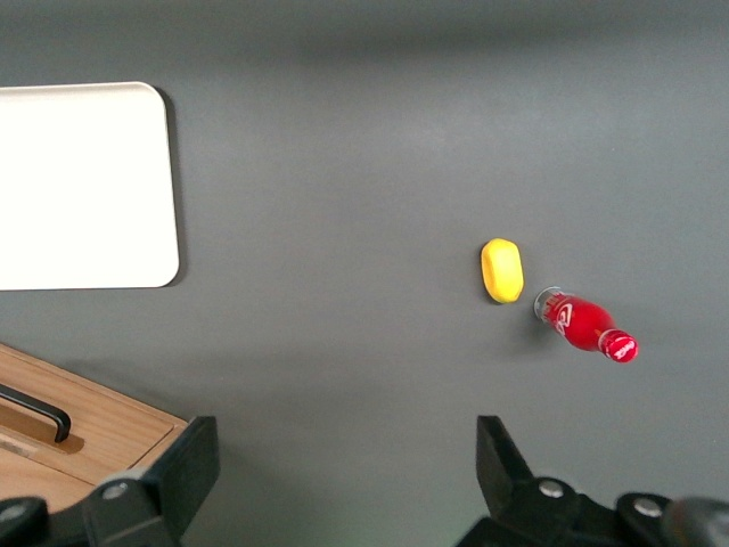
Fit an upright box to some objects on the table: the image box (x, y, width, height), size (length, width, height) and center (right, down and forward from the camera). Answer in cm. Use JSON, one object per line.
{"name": "red bottle", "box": [534, 287, 105, 77], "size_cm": [4.3, 4.0, 18.4], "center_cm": [23.5, 5.1, 49.0]}
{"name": "yellow soap bar", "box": [481, 238, 43, 65], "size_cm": [7.6, 4.5, 4.4], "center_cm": [17.4, -0.5, 55.7]}

